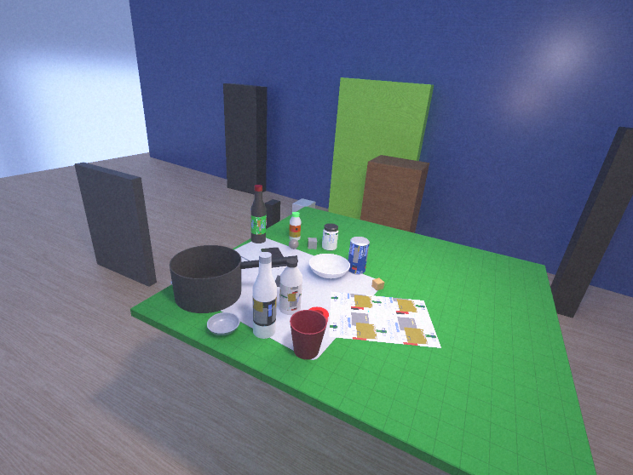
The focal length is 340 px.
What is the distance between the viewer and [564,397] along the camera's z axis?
0.782 meters

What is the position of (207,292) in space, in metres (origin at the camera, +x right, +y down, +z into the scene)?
(-0.298, 0.150, 0.928)

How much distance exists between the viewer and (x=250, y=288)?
1.083 m

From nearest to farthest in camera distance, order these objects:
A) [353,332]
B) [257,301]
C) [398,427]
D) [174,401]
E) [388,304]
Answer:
[398,427]
[257,301]
[353,332]
[388,304]
[174,401]

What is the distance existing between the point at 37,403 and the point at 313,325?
1.432 m

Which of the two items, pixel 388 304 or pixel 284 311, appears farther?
pixel 388 304

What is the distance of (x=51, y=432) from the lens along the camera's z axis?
1368mm

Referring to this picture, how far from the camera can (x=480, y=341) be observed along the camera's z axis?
934 millimetres

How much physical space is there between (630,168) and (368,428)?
218.7 centimetres

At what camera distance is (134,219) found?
209.4 cm

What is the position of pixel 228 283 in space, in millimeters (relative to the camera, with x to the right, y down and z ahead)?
(-247, 128, 954)

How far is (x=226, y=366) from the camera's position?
1731 mm

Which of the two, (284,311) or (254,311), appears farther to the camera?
(284,311)

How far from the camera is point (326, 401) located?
0.729 m

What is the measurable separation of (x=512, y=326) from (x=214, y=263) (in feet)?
3.062

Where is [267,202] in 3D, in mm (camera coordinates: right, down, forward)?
(-415, -299, 2886)

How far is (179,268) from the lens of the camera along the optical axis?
103.4 cm

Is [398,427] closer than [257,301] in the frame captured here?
Yes

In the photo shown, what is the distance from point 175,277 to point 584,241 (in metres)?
2.381

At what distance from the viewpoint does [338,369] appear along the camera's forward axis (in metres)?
0.812

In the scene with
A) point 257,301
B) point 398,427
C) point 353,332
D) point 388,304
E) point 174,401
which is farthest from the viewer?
point 174,401

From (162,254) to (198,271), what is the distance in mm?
1793

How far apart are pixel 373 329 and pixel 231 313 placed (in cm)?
39.4
